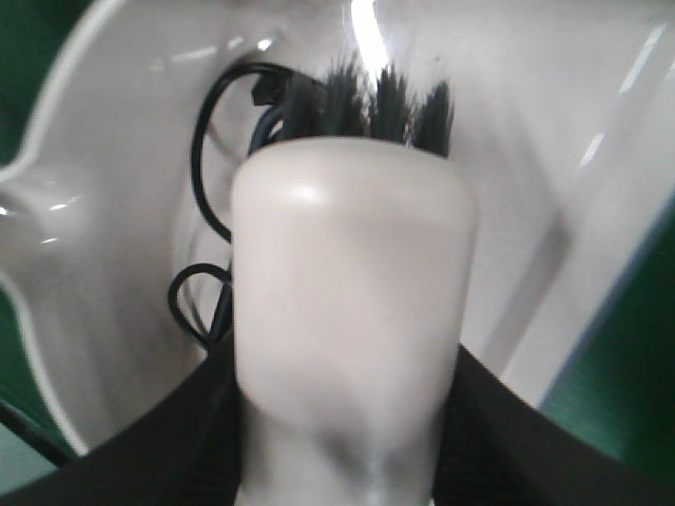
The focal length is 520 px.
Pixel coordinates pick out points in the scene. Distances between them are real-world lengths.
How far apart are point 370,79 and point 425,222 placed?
10.0cm

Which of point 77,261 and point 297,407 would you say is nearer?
point 297,407

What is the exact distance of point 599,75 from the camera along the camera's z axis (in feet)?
0.512

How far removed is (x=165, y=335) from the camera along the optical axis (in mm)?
219

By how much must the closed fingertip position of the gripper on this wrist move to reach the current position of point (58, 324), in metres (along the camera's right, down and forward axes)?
(-0.082, -0.004, 0.033)

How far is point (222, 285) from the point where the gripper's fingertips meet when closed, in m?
0.112

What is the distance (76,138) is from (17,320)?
15.8 cm

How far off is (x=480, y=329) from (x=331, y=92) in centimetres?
11.2

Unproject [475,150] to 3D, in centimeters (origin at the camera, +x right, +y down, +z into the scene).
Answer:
(4.6, -2.8, 17.4)

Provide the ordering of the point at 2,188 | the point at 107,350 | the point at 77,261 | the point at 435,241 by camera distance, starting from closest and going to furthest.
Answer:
the point at 435,241, the point at 2,188, the point at 77,261, the point at 107,350

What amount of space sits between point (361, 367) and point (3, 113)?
0.223 m

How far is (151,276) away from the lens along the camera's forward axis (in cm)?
20.7

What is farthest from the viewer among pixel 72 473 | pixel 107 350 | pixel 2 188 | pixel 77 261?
pixel 107 350

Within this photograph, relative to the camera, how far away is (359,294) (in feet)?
0.289

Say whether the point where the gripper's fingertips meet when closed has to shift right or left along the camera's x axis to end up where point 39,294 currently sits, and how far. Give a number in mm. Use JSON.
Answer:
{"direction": "left", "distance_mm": 82}

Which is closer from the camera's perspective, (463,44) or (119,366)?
(463,44)

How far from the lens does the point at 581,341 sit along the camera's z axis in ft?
0.604

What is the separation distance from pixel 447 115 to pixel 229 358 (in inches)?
3.54

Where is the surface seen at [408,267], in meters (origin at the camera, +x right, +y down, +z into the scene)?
(0.012, 0.005, 0.087)

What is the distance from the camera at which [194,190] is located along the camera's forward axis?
0.199 m

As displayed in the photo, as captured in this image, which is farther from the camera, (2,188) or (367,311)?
(2,188)

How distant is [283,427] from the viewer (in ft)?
0.323

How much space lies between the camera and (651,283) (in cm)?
17.2

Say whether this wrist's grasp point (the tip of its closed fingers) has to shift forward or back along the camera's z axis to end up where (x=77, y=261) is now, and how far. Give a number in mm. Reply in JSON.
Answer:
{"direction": "forward", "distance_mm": 36}

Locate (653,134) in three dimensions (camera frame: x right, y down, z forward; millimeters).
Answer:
(94, -30, 157)

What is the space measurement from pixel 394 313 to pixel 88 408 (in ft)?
0.473

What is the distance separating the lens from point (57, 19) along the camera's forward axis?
206mm
